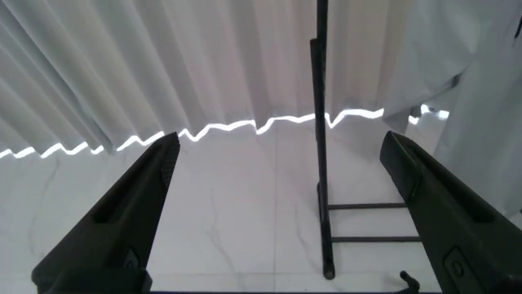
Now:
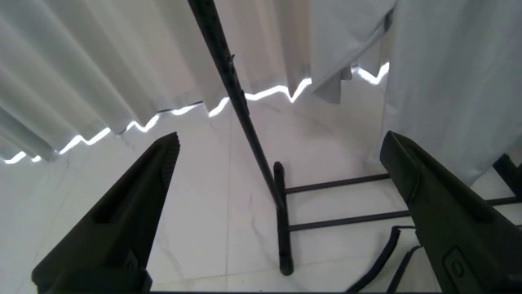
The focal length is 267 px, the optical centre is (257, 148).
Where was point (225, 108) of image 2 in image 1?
[271, 127]
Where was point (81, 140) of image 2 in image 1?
[136, 140]
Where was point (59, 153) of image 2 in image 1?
[116, 149]
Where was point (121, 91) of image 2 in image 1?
[184, 102]
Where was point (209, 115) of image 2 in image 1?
[256, 132]
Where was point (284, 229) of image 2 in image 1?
[327, 240]
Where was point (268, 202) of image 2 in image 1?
[312, 215]
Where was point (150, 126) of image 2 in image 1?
[200, 136]
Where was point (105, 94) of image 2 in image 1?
[169, 102]
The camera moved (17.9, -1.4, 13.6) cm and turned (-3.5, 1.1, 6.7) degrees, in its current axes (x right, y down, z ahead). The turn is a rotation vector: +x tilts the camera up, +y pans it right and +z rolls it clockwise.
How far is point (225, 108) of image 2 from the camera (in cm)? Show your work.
Match in image 1: (271, 127)
Lens distortion: small
With the camera's turn undone = (271, 127) rotated by (3.5, -1.1, -6.7) degrees = (262, 109)
Parallax in x = 262 - 225 = 37 px
Pixels from centre = 262 - 257 = 5 px
Depth = (focal length * move right - pixels from centre * move ahead) / parallax = (267 * 17.9 - 5 * 13.6) / 37 = (4779.3 - 68) / 37 = 4711.3 / 37 = 127.3 cm
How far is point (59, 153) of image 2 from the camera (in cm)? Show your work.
Match in image 1: (116, 149)
Lens distortion: small
With the camera's turn undone = (116, 149) rotated by (3.5, -1.1, -6.7) degrees = (110, 150)
Parallax in x = 110 - 59 = 51 px
Pixels from centre = 110 - 257 = -147 px
Depth = (focal length * move right - pixels from centre * move ahead) / parallax = (267 * 17.9 - (-147) * 13.6) / 51 = (4779.3 - (-1999.2)) / 51 = 6778.5 / 51 = 132.9 cm
